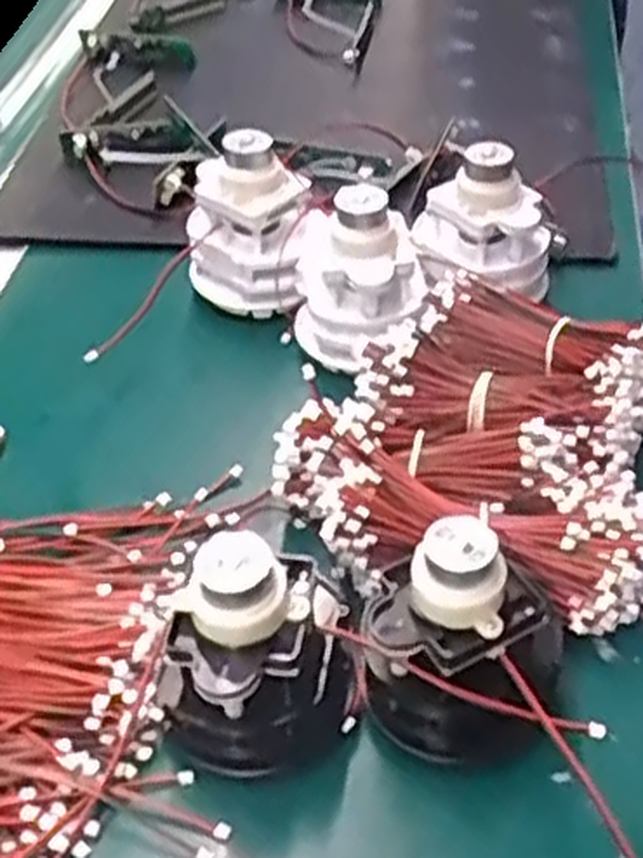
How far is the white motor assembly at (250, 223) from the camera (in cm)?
55.0
